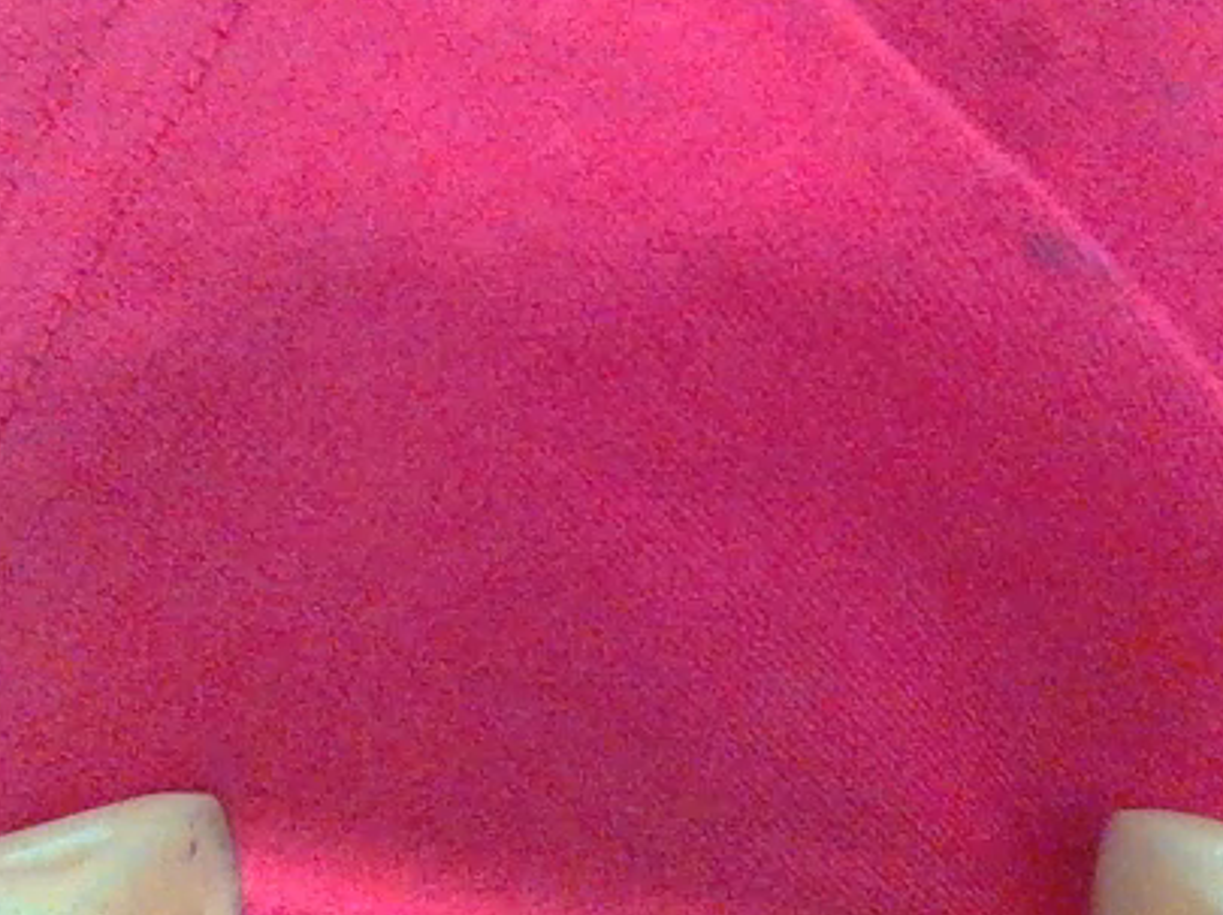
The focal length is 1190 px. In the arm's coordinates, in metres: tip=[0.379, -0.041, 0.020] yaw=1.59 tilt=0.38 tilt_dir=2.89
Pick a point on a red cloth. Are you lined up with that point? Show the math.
Red cloth: pixel (693, 321)
Where the gripper would land: (663, 850)
Error right in the picture ≈ 0.002 m
Error up in the picture ≈ 0.042 m
Picture right, in the arm's axes = (cos(yaw), sin(yaw)) = (cos(1.59), sin(1.59)) = (-0.019, 1.000)
Picture up, in the arm's axes = (-sin(yaw), cos(yaw)) = (-1.000, -0.019)
Move = error right × picture right + error up × picture up = 0.002 × (-0.019, 1.000) + 0.042 × (-1.000, -0.019) = (-0.042, 0.001) m
Goal = tip + move = (0.379, -0.041) + (-0.042, 0.001) = (0.337, -0.040) m
Length of the move = √((-0.042)² + 0.001²) = 0.042 m
Lined up (within 0.02 m)? 0.042 ≥ 0.02, so no
